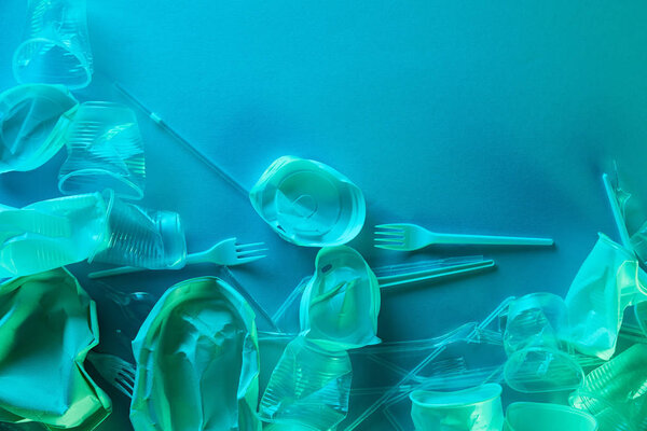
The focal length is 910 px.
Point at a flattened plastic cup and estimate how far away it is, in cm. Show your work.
Pixel: (308, 203)
Edge pixels: (256, 183), (362, 223)
Size in the image = √((362 - 256)² + (223 - 183)²) = 113 px
Real size ≈ 10.4 cm
Depth = focal length × real size / size in the image = 910 × 10.4 / 113 = 83.8 cm
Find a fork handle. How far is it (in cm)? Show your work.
Pixel: (490, 239)
Edge pixels: (431, 237), (553, 241)
Size in the image = √((553 - 431)² + (241 - 237)²) = 122 px
Real size ≈ 11.5 cm
Depth = focal length × real size / size in the image = 910 × 11.5 / 122 = 85.8 cm
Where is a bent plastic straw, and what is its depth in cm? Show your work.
Pixel: (182, 140)
Edge pixels: (112, 83), (248, 195)
Size in the image = √((248 - 112)² + (195 - 83)²) = 176 px
Real size ≈ 16.4 cm
Depth = focal length × real size / size in the image = 910 × 16.4 / 176 = 84.8 cm
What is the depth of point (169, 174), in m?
0.85
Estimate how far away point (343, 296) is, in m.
0.82
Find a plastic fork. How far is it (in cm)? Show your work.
Pixel: (207, 255)
Edge pixels: (88, 275), (265, 249)
Size in the image = √((265 - 88)² + (275 - 249)²) = 179 px
Real size ≈ 16.4 cm
Depth = focal length × real size / size in the image = 910 × 16.4 / 179 = 83.4 cm
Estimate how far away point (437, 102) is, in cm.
86.4
